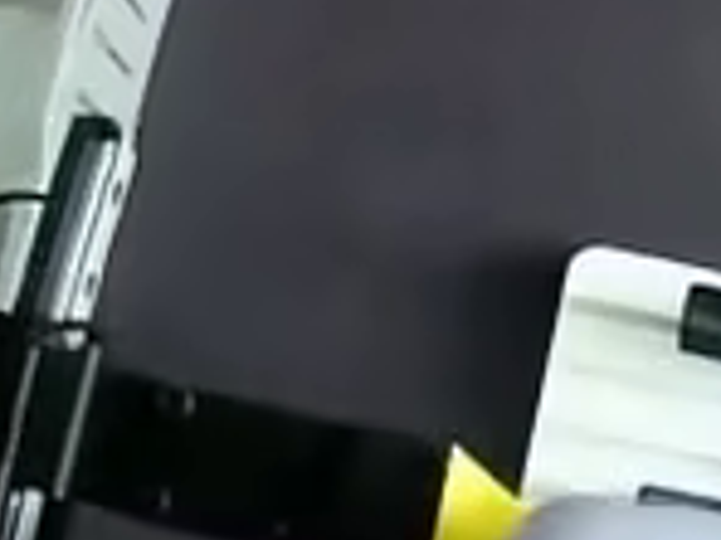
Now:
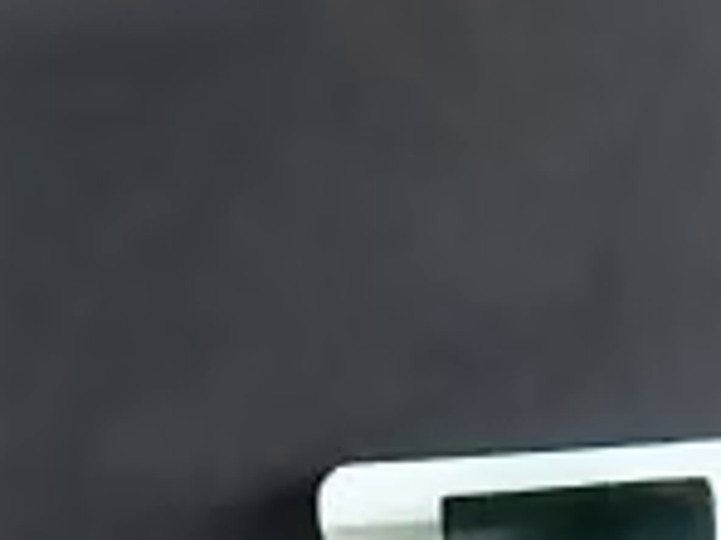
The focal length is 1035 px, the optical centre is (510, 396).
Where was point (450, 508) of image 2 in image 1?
[696, 295]
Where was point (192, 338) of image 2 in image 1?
[483, 108]
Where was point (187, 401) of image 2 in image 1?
[464, 159]
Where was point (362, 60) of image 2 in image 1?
out of view
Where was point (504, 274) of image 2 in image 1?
out of view
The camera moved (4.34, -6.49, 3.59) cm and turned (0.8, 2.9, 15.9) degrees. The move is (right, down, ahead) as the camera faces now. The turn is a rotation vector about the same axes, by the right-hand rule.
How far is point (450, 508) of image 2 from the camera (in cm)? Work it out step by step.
Same point in image 1: (696, 295)
Lens distortion: small
Corrected for the turn = (696, 295) rotated by (-0.8, -2.9, -15.9) degrees = (610, 271)
Parallax in y = 271 - 508 = -237 px
Pixels from centre = 271 - 396 = -125 px
Depth = (focal length · move down - pixels from centre · move ahead) / parallax = (1035 · (-6.49) - (-125) · 3.59) / (-237) = (-6717.15 - (-448.75)) / (-237) = -6268.4 / (-237) = 26.4 cm
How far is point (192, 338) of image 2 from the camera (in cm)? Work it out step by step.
Same point in image 1: (483, 108)
Lens distortion: too large to triangulate
Depth ≈ 29.6 cm
